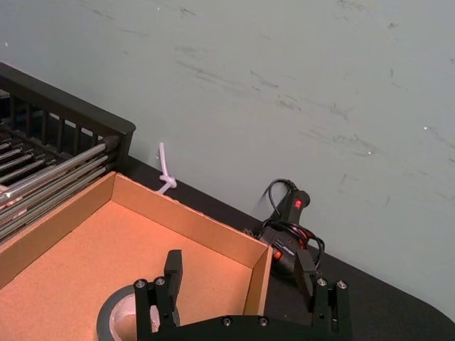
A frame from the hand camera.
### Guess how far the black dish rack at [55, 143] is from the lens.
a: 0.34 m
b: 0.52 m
a: 0.34 m

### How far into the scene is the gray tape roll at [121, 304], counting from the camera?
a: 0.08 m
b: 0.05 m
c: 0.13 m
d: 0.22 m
d: 0.22 m

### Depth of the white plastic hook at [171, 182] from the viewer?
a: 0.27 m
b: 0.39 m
b: 0.39 m

